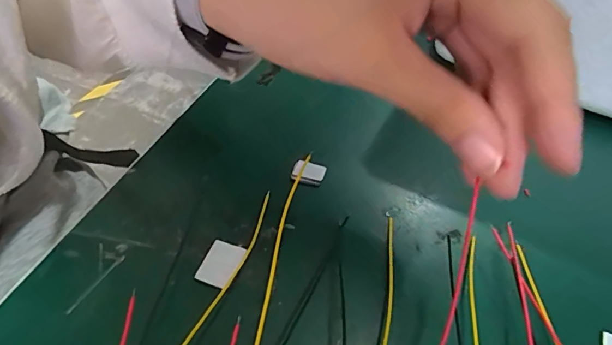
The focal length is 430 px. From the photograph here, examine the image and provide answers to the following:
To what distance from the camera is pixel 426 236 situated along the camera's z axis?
200 millimetres

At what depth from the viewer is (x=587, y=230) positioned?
0.934ft

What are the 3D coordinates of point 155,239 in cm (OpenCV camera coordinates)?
(-6.6, 2.9, 18.9)

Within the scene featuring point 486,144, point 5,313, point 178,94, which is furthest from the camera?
point 178,94

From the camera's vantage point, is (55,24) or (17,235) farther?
(17,235)

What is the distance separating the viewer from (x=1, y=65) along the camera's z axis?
175mm

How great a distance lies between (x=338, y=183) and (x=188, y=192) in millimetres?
73

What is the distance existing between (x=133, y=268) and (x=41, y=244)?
0.145m

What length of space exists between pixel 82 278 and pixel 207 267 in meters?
0.050

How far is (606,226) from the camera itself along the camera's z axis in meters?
0.275

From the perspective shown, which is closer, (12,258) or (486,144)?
(486,144)

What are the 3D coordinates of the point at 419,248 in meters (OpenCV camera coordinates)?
(0.051, 0.034, 0.195)

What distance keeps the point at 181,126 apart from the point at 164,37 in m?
0.058

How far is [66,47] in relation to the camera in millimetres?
227

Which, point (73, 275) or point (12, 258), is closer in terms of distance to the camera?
point (73, 275)

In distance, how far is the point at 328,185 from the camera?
21.4 cm

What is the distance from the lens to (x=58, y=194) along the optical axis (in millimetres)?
303

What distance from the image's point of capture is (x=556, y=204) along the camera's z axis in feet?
0.968

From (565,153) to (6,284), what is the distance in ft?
1.031

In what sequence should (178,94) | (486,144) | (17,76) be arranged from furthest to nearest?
1. (178,94)
2. (17,76)
3. (486,144)

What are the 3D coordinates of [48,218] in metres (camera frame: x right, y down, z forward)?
(-0.173, 0.031, 0.291)

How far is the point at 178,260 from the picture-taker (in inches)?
7.17
